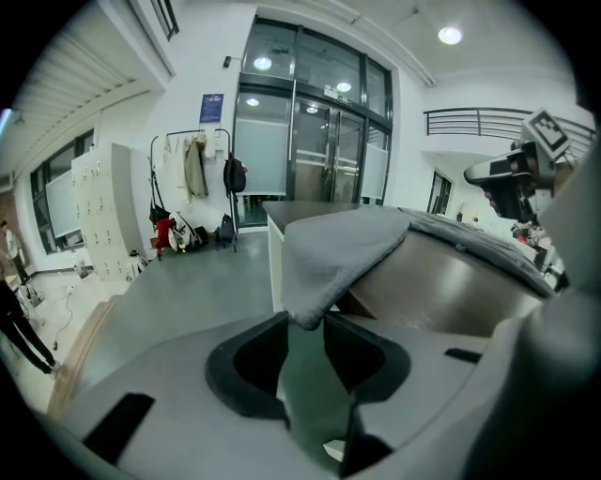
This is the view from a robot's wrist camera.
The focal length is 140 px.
depth of pixel 256,222
Reply in plain English.
Answer: As far as I can tell, pixel 256,222 is 2.51 m from the camera.
What distance separates pixel 308,160 from the camera? Reply in plain English.
Answer: Pixel 308,160 sits 2.35 m from the camera.
Give the pixel coordinates of a coat rack. (Use NOT_FOUND if it's out of view.)
Answer: 192,170
